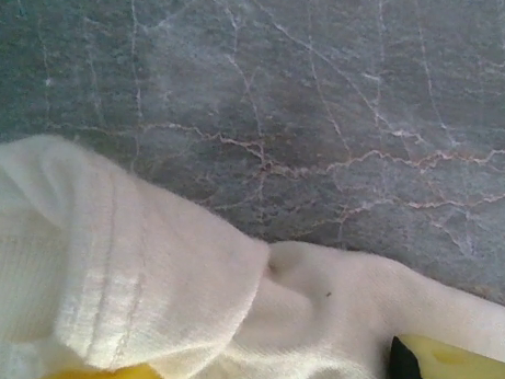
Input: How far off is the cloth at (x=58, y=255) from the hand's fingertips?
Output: 4.9 cm
